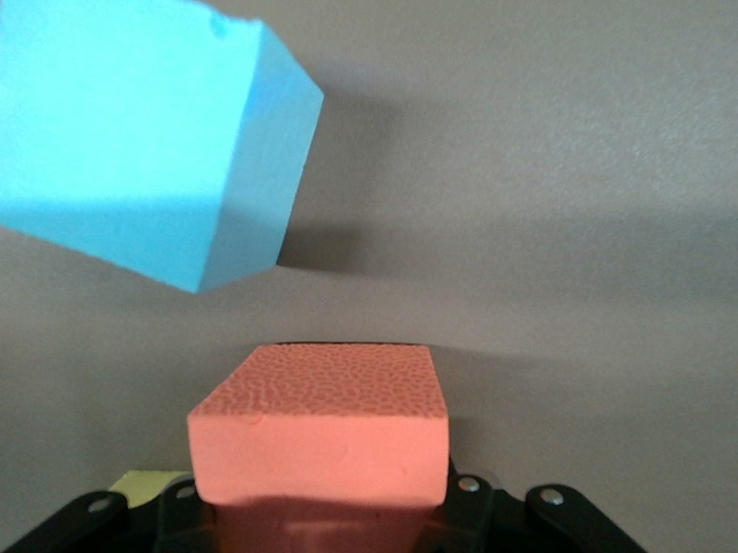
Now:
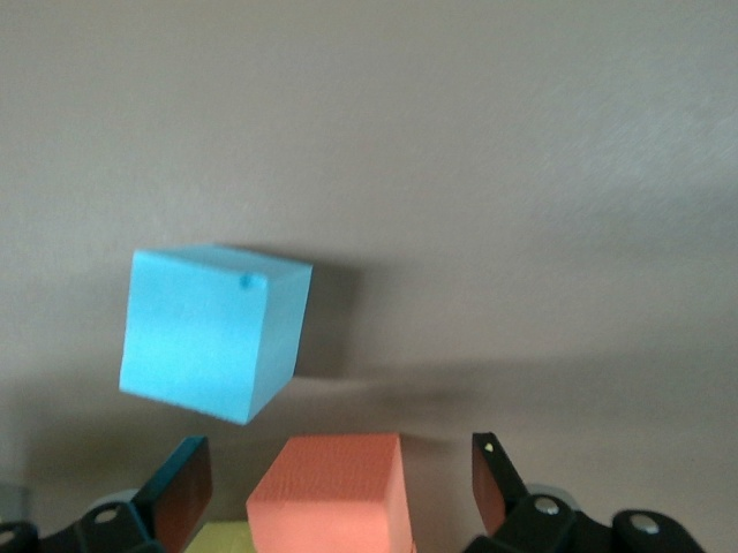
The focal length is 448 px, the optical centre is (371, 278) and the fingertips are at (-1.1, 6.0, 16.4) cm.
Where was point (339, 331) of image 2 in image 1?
[356, 198]
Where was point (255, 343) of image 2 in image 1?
[227, 141]
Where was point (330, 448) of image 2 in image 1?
[326, 356]
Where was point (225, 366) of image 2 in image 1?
[171, 178]
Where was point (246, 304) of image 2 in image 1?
[220, 62]
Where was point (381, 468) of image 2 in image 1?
[421, 378]
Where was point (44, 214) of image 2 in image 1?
out of view
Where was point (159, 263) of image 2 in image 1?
out of view
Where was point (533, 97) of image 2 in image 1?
out of view
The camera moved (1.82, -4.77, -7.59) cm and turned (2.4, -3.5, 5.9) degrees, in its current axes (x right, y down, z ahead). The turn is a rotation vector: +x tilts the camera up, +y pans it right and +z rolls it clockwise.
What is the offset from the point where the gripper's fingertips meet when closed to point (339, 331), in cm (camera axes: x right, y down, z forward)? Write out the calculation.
Same point in image 1: (356, 198)
Lens distortion: small
Corrected for the turn = (356, 198) rotated by (-2.4, 3.5, -5.9) degrees = (376, 218)
Shift in y = 218 - 331 = -113 px
Pixels from centre = 218 - 278 = -60 px
Depth = (focal length * move down - pixels from centre * move ahead) / shift = (448 * (-4.77) - (-60) * (-7.59)) / (-113) = (-2136.96 - 455.4) / (-113) = -2592.36 / (-113) = 22.9 cm
Right of the camera = (x - centre x) * depth / focal length = (339 - 371) * 22.9 / 448 = -1.6 cm
Down from the camera = (y - centre y) * depth / focal length = (331 - 278) * 22.9 / 448 = 2.7 cm
From the fingertips = (right, down, depth) - fingertips = (-1.6, 2.7, 22.9) - (-1.1, 6.0, 16.4) = (-0.5, -3.3, 6.5) cm
Between the fingers? no
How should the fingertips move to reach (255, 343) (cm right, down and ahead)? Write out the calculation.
Same point in image 1: (227, 141)
Lens distortion: small
Corrected for the turn = (227, 141) rotated by (-2.4, 3.5, -5.9) degrees = (246, 177)
Shift in y = 177 - 343 = -166 px
Pixels from centre = 177 - 278 = -101 px
Depth = (focal length * move down - pixels from centre * move ahead) / shift = (448 * (-4.77) - (-101) * (-7.59)) / (-166) = (-2136.96 - 766.59) / (-166) = -2903.55 / (-166) = 17.5 cm
Right of the camera = (x - centre x) * depth / focal length = (255 - 371) * 17.5 / 448 = -4.5 cm
Down from the camera = (y - centre y) * depth / focal length = (343 - 278) * 17.5 / 448 = 2.5 cm
From the fingertips = (right, down, depth) - fingertips = (-4.5, 2.5, 17.5) - (-1.1, 6.0, 16.4) = (-3.4, -3.5, 1.1) cm
Between the fingers? no
